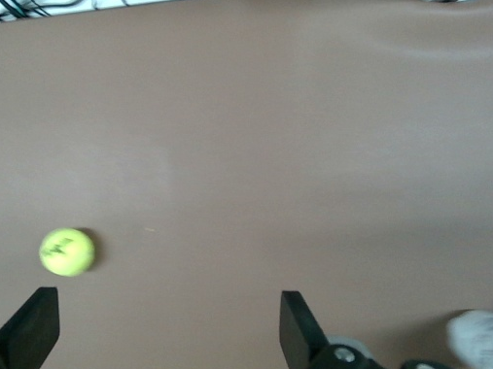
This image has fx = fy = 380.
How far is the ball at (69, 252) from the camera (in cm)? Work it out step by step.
Actual size ≈ 7.7 cm
Edge pixels: (39, 252), (94, 252)
Apparent size = 94 − 39 = 55 px
Depth = focal length × actual size / apparent size = 380 × 7.7 / 55 = 53.2 cm
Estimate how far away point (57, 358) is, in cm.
58.7
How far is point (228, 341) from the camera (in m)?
0.559
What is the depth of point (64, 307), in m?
0.588
